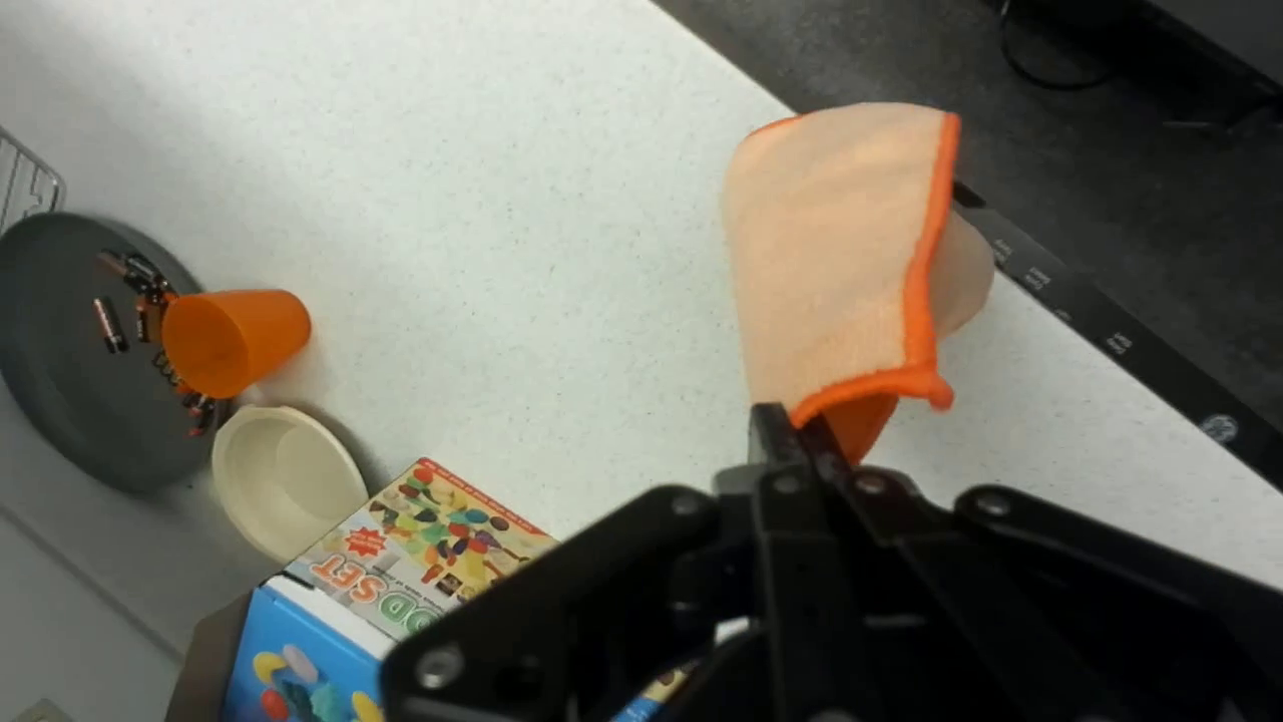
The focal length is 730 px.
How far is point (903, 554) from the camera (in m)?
0.101
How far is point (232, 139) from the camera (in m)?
0.569
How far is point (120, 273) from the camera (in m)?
0.622
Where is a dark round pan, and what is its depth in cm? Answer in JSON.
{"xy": [100, 402], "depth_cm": 69.1}
